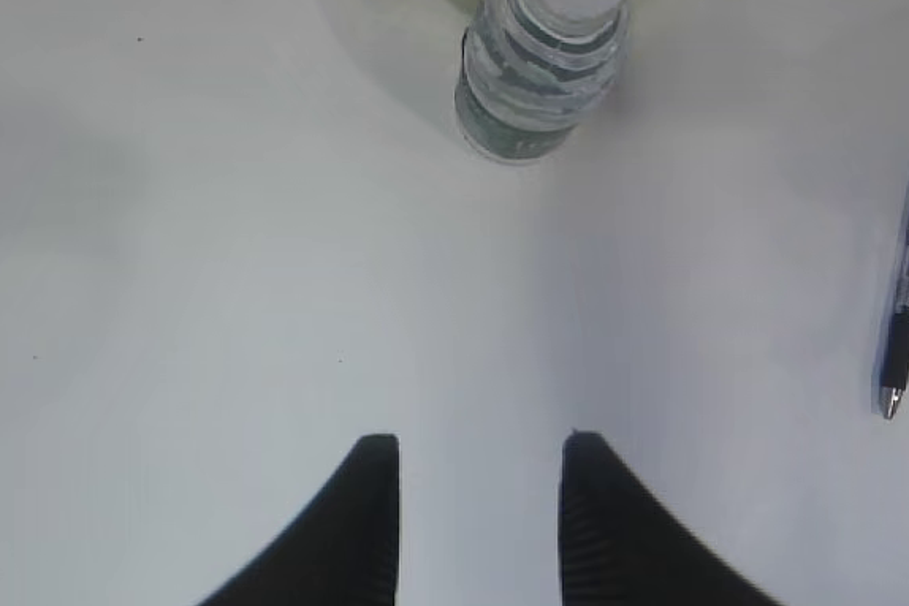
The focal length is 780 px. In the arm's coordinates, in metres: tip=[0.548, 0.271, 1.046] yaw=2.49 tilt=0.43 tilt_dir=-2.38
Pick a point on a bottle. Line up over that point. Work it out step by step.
Bottle: at (543, 49)
Spot straight below the gripper: (434, 385)
Offset right in the picture ≈ 0.032 m
Offset up in the picture ≈ 0.121 m
Picture right, in the arm's axes = (cos(yaw), sin(yaw)) = (cos(2.49), sin(2.49)) = (-0.795, 0.606)
Picture up, in the arm's axes = (-sin(yaw), cos(yaw)) = (-0.606, -0.795)
Move = offset right · picture right + offset up · picture up = 0.032 · (-0.795, 0.606) + 0.121 · (-0.606, -0.795) = (-0.099, -0.077) m
Goal = tip + move = (0.548, 0.271) + (-0.099, -0.077) = (0.449, 0.194) m
Distance to move = √((-0.099)² + (-0.077)²) = 0.125 m
Lined up before moving (within 0.02 m)? 0.125 ≥ 0.02, so no
